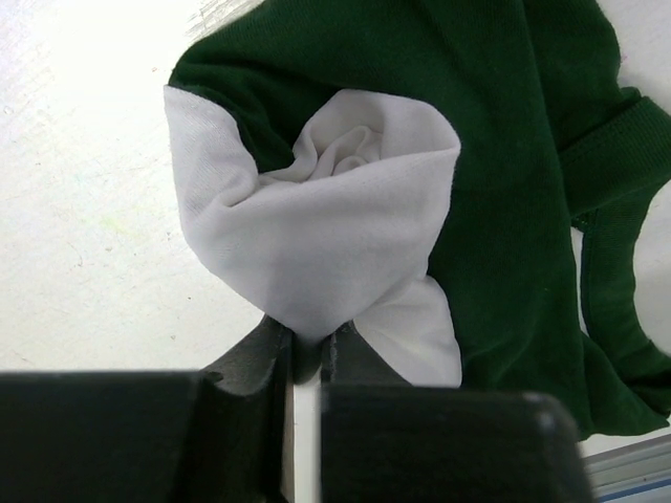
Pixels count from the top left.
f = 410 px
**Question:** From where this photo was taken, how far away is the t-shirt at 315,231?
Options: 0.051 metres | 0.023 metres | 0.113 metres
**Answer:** 0.113 metres

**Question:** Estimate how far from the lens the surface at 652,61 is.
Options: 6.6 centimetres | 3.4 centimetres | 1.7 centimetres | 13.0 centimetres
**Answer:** 13.0 centimetres

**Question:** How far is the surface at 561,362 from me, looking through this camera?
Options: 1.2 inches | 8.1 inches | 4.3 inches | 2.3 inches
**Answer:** 8.1 inches

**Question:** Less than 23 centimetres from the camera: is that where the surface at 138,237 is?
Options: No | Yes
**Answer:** Yes

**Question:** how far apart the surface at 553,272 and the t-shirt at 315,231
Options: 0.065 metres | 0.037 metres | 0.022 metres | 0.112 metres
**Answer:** 0.112 metres

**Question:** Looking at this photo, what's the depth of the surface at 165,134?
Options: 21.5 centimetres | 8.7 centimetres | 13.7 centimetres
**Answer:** 13.7 centimetres

